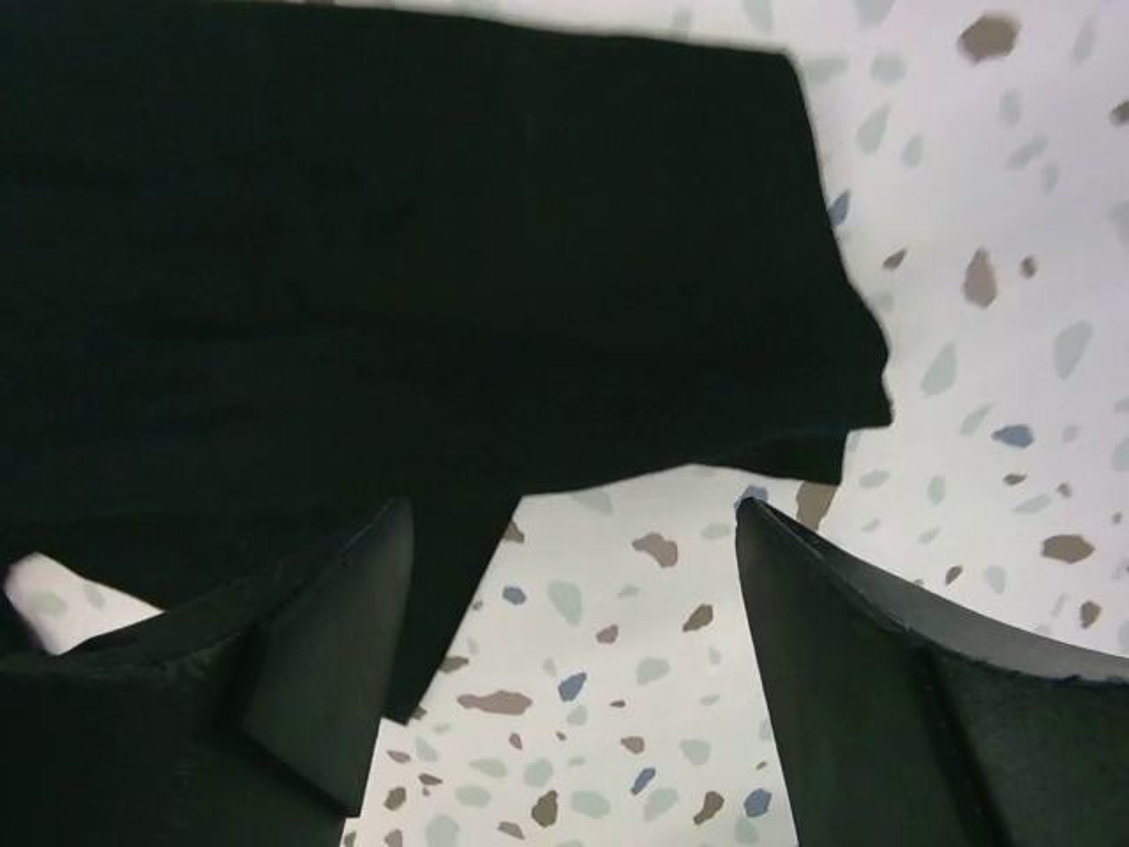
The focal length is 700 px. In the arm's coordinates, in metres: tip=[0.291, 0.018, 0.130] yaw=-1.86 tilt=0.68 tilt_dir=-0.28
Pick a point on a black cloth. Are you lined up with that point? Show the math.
Black cloth: pixel (336, 260)
Where the gripper would land, going straight down: (579, 422)
Error right in the image: about -0.087 m
Error up in the image: about 0.061 m
Image right, in the arm's axes = (cos(yaw), sin(yaw)) = (cos(-1.86), sin(-1.86)) = (-0.285, -0.958)
Image up, in the arm's axes = (-sin(yaw), cos(yaw)) = (0.958, -0.285)
Move = error right * image right + error up * image up = -0.087 * (-0.285, -0.958) + 0.061 * (0.958, -0.285) = (0.083, 0.066) m
New position = tip + move = (0.291, 0.018) + (0.083, 0.066) = (0.374, 0.084) m
Distance to move = sqrt(0.083^2 + 0.066^2) = 0.106 m
Lined up (within 0.02 m)? 0.106 >= 0.02, so no
